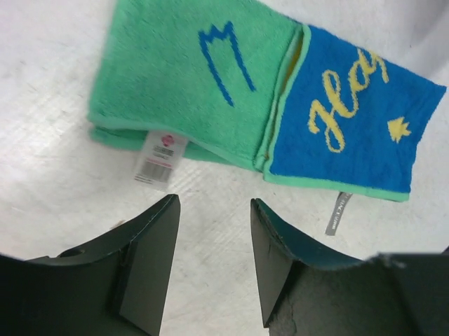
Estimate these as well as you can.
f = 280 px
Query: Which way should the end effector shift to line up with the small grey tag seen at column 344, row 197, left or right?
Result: Pretty sure it's right.
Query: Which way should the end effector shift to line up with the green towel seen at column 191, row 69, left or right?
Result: Pretty sure it's left.
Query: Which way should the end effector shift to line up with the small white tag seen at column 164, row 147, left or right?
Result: Pretty sure it's left.
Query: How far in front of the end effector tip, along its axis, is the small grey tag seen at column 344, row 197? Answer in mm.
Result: Roughly 83 mm.
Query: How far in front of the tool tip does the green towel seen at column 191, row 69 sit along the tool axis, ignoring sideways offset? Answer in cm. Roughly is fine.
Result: Roughly 10 cm ahead of the tips.
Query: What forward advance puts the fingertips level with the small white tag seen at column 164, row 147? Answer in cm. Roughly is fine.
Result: 7 cm from the fingertips.
